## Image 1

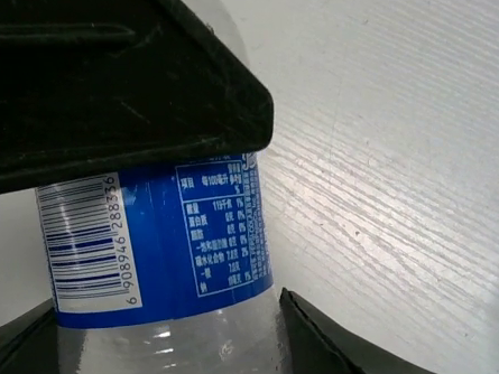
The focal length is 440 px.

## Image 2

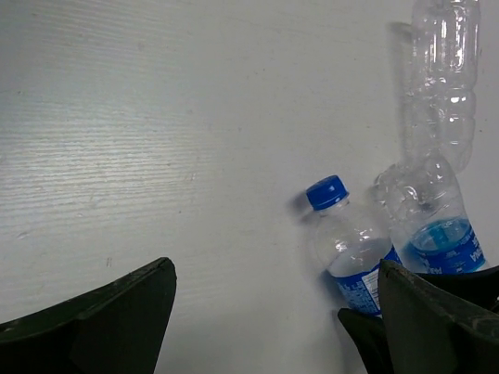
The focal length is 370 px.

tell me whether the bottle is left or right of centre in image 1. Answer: left
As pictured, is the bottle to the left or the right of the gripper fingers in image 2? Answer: right
